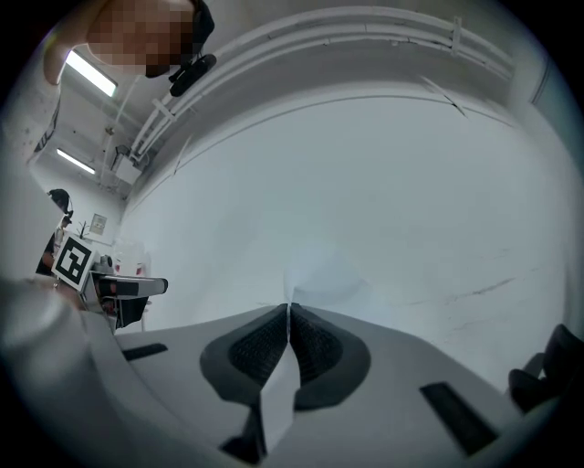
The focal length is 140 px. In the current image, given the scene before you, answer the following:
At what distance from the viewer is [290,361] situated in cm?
34.3

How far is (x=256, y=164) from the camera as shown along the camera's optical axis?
0.66 m

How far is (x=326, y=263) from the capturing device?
1.333 ft

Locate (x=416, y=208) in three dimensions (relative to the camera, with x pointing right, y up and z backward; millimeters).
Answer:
(406, 84, -355)

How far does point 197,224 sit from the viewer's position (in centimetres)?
68.2

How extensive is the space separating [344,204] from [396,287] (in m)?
0.30

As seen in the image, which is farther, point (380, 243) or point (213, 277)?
point (213, 277)

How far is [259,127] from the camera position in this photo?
2.564 feet

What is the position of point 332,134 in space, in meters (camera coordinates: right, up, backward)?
(0.194, 0.477, -0.560)

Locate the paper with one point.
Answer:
[273, 392]

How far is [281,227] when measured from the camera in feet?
1.64

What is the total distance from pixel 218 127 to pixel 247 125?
668mm

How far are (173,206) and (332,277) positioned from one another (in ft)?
3.96

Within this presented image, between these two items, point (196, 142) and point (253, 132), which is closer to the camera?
point (253, 132)

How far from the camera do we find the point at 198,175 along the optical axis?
0.85 m

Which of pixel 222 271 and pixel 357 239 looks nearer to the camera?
pixel 357 239

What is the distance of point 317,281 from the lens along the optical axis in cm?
38.5

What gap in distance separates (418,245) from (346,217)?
0.799 feet
